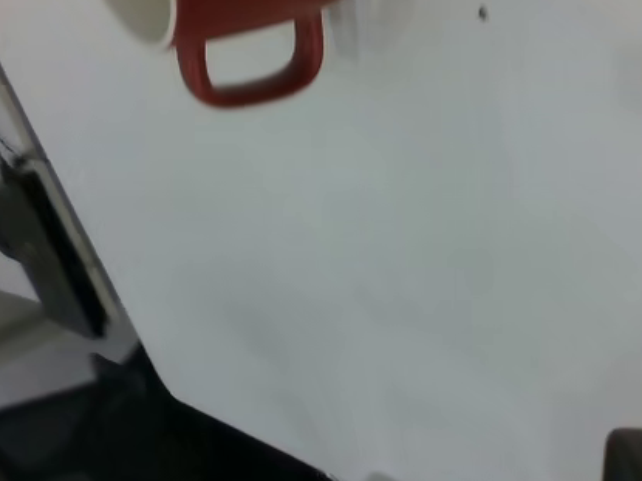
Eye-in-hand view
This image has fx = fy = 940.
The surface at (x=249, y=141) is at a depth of 50.2 centimeters.
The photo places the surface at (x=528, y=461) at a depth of 41.1 centimeters.
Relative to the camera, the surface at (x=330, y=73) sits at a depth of 40.2 centimeters.
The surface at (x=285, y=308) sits 57.0 centimeters from the camera.
